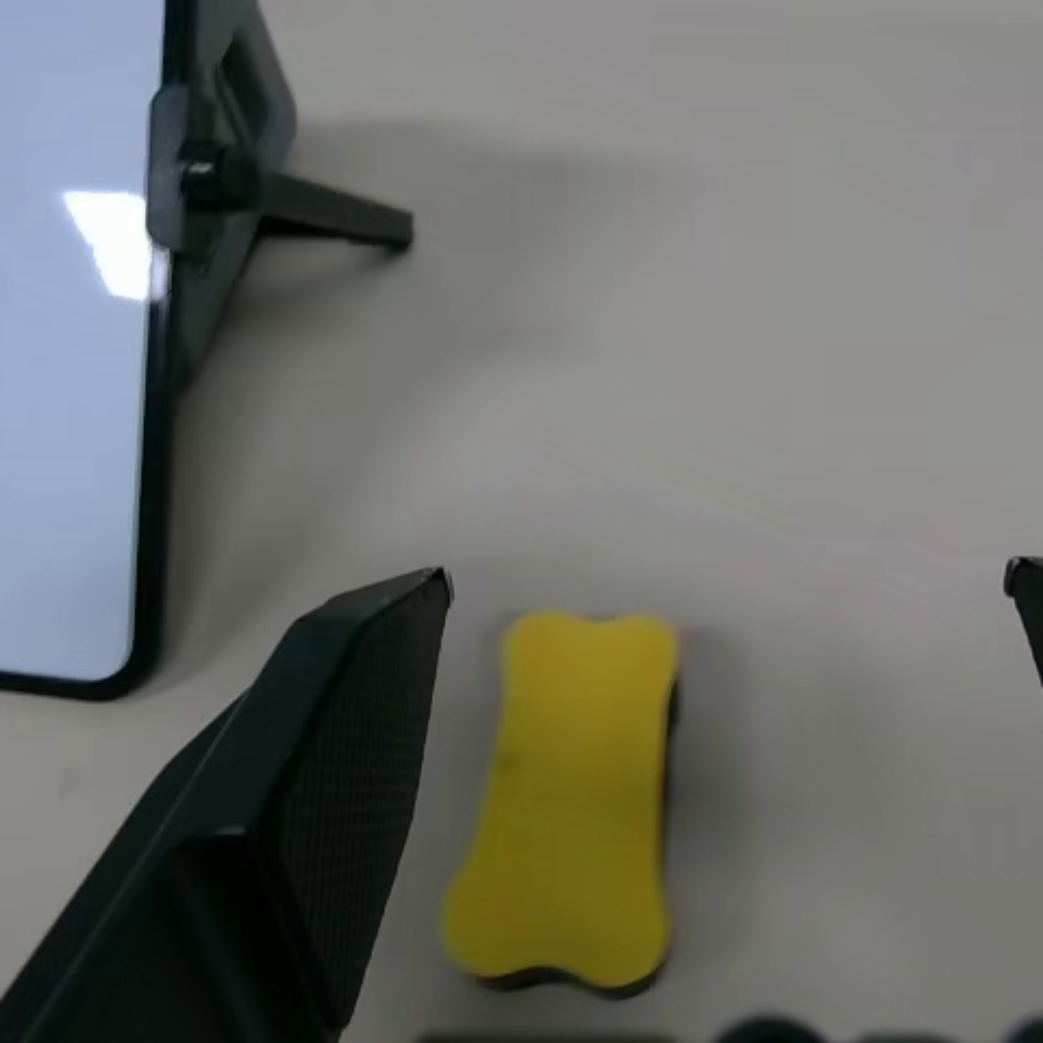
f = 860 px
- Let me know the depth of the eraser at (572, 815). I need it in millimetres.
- 149 mm
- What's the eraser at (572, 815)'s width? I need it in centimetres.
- 3.2 cm
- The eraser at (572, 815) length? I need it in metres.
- 0.063 m
